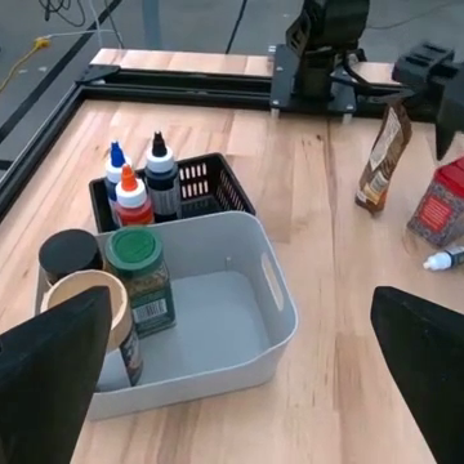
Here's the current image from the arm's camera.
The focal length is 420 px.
(1) Which side of the green-lidded jar at (133, 244) do I nudge, right or left, so it ends up farther from the middle of the image?
Solution: Right.
(2) If we cropped this photo down to only its right half, would the black-lidded jar at (70, 255) still be in it?
Solution: No.
